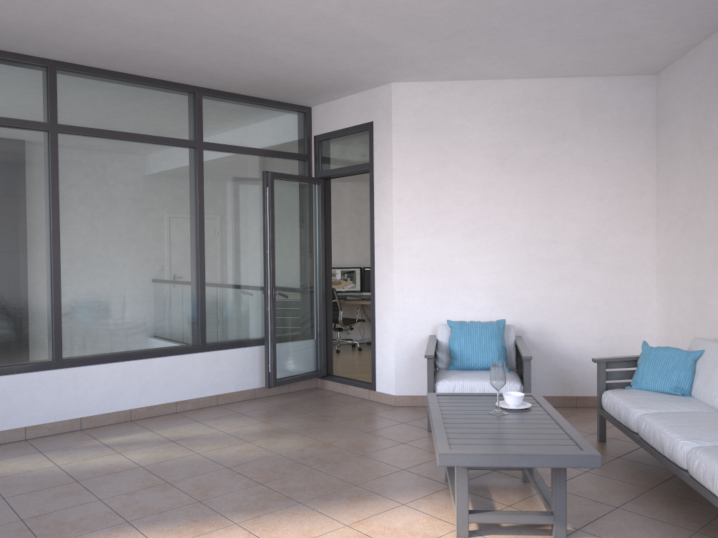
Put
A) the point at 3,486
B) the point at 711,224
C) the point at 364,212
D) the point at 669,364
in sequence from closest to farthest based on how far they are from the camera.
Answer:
the point at 3,486 < the point at 669,364 < the point at 711,224 < the point at 364,212

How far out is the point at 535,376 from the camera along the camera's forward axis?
18.4 feet

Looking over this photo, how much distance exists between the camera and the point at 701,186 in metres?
4.69

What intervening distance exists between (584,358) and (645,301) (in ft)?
2.36

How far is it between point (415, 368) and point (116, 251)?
2.76 m

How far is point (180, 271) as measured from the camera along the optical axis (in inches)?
222

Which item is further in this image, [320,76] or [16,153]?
[320,76]

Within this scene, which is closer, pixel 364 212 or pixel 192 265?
pixel 192 265

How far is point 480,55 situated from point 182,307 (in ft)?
10.8

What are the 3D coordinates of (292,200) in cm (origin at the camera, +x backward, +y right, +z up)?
(-614, -64, 66)

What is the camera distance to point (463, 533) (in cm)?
302

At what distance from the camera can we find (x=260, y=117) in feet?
20.3

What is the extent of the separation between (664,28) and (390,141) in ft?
7.55

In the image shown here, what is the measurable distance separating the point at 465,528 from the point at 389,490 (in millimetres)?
710

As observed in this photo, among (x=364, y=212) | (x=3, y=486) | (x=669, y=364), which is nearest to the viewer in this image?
(x=3, y=486)

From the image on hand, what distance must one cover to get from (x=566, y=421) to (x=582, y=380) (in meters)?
2.45

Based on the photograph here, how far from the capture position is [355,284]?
10.4 metres

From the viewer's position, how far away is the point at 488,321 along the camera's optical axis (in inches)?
222

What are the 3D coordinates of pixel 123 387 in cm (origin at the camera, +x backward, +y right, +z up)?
(-524, -195, -98)

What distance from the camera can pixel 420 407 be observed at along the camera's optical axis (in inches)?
222

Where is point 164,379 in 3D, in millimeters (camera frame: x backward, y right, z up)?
(-5479, -1678, -951)

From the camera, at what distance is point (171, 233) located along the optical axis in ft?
18.3
